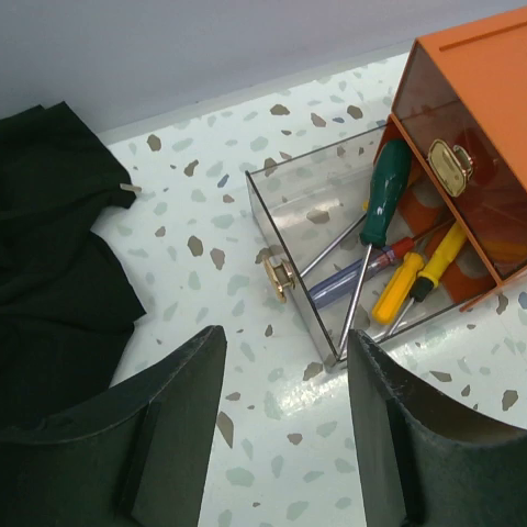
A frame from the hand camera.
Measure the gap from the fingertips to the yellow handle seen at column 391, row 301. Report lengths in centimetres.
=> 20.6
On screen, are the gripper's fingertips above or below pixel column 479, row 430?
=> above
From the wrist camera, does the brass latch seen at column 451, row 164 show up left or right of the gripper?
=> right
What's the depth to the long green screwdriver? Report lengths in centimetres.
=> 35.7
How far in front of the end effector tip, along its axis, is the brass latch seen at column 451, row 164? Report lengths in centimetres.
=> 15.3
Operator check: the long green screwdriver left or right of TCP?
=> right
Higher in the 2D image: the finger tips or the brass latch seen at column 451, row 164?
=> the brass latch seen at column 451, row 164
